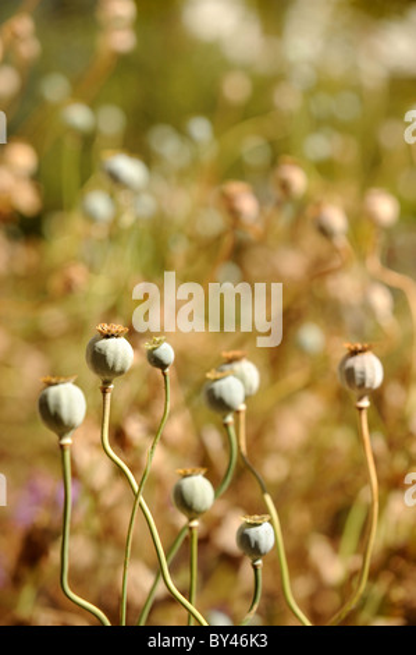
Q: width of the pale green seed pod at [61, 406]?
A: The estimated width of the pale green seed pod at [61, 406] is 31 mm.
Q: camera to the slender plant stalk at [139, 496] distance pls
A: Seen from the camera, the slender plant stalk at [139, 496] lies at a depth of 716 mm.
